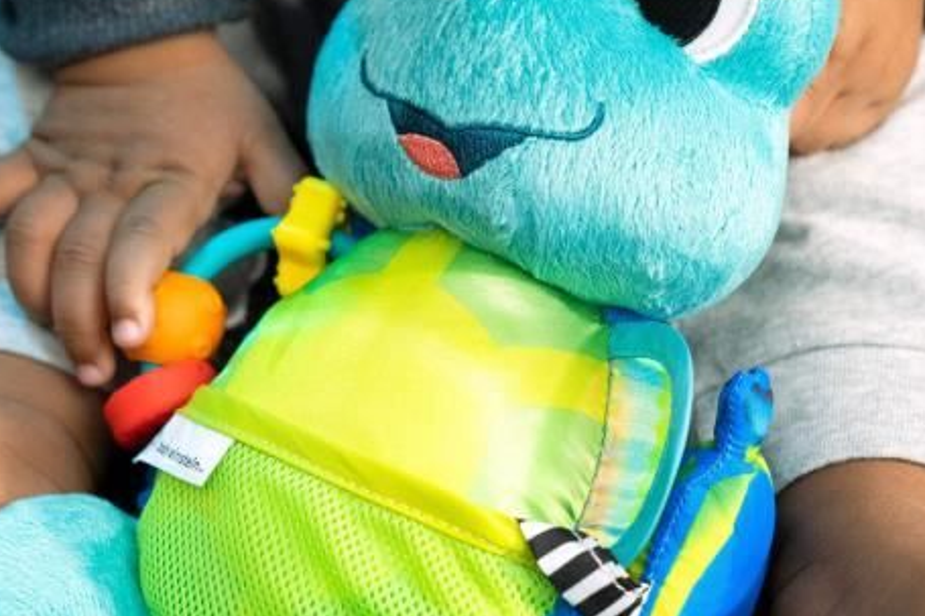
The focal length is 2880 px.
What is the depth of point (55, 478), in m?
0.739
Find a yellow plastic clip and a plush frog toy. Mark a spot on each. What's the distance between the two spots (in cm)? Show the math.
Yellow plastic clip: at (305, 232), depth ~ 71.5 cm
Plush frog toy: at (460, 379), depth ~ 65.2 cm
Difference across the image ~ 4.9 cm
Depth difference = 71.5 - 65.2 = 6.3 cm
Distance = sqrt(difference across the image**2 + depth difference**2) = sqrt(4.9**2 + 6.3**2) = 8.0 cm
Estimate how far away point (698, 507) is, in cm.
66.7
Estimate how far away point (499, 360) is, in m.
0.656
